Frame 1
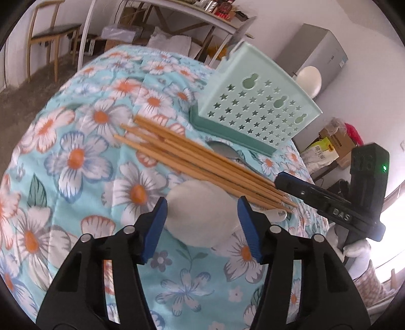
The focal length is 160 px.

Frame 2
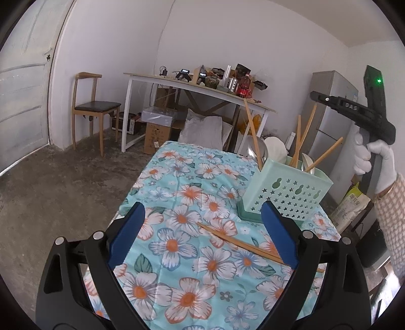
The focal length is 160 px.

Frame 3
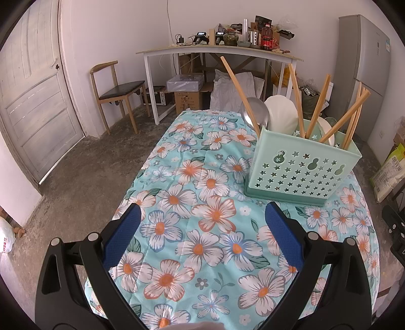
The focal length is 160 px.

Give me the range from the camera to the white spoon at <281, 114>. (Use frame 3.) 8.6in.
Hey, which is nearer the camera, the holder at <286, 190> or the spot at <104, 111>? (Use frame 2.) The holder at <286, 190>.
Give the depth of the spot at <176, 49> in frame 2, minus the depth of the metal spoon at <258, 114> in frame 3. 68.7in.
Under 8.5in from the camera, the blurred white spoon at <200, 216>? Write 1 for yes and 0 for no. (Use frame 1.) 1
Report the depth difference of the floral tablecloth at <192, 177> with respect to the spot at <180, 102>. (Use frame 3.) -41.5in.
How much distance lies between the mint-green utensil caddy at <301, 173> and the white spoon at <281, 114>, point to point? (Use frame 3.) 3.9in.
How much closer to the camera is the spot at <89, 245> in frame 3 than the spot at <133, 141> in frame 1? 3.9in.
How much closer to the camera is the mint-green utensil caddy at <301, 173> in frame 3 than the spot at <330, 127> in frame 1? 40.9in.
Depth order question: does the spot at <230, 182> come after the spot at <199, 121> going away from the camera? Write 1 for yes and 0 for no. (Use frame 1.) 0
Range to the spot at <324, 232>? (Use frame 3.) 7.8in.
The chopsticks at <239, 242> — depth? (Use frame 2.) 9.3in.
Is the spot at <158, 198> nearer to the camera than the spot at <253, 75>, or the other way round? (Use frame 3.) The spot at <158, 198>.
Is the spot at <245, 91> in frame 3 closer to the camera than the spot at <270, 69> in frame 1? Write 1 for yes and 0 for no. 0
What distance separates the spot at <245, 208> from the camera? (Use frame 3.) 9.7in.
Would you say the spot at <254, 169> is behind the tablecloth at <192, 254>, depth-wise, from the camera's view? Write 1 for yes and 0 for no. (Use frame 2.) 1
